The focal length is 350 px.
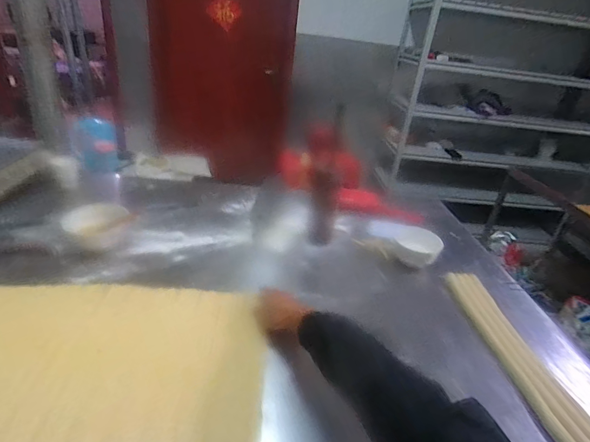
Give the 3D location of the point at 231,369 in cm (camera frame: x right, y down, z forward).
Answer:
(-11.5, 26.9, 64.8)

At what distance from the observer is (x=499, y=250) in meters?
2.03

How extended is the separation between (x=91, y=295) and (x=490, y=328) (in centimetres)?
88.2

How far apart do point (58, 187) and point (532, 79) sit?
2622mm

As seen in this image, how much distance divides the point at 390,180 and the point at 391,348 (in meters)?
2.20

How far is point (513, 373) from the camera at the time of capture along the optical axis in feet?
2.28

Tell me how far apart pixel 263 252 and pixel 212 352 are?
1.334 feet

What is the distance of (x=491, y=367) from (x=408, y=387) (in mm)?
341

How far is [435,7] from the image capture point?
2.30 metres

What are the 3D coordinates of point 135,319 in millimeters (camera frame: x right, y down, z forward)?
(-321, 198, 717)

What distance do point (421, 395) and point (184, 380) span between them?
39.9 centimetres

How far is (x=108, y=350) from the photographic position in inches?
25.58

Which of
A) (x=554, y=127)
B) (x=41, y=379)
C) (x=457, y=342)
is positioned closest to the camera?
(x=41, y=379)

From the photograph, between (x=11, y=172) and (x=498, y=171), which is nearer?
(x=11, y=172)

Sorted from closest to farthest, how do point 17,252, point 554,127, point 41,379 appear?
point 41,379
point 17,252
point 554,127

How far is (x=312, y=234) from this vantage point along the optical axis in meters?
1.02

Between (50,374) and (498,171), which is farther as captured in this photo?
(498,171)

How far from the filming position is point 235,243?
3.469ft

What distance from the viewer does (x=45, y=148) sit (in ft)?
4.10

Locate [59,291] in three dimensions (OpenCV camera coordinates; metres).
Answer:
(-0.524, 0.156, 0.790)

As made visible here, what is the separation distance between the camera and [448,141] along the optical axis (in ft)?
8.29

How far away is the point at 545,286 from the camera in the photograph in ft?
6.05

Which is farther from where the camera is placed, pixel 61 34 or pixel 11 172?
pixel 61 34
